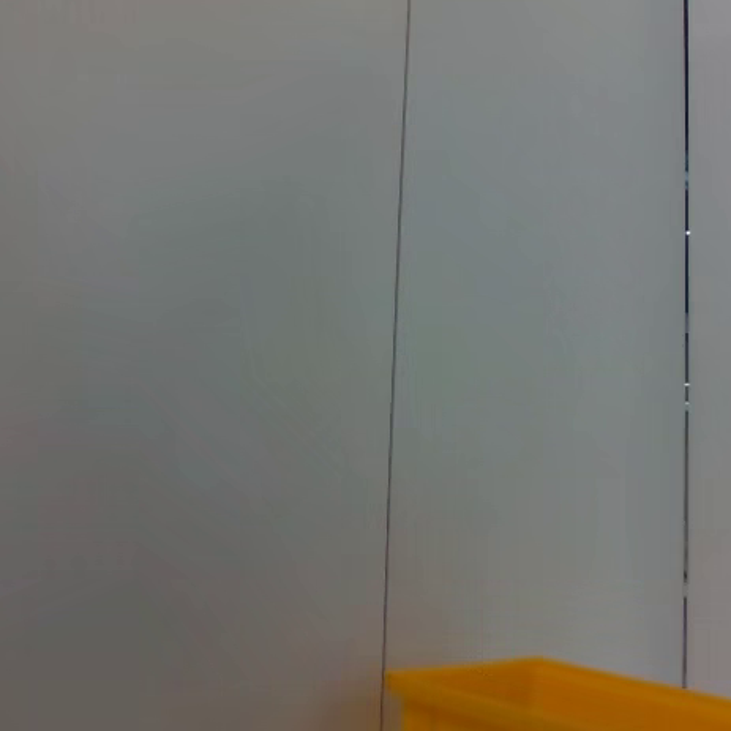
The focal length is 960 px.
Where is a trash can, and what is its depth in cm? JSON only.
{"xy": [556, 698], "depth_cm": 61.9}
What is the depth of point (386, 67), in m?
0.660
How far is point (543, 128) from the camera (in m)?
0.781
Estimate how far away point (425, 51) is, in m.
0.689
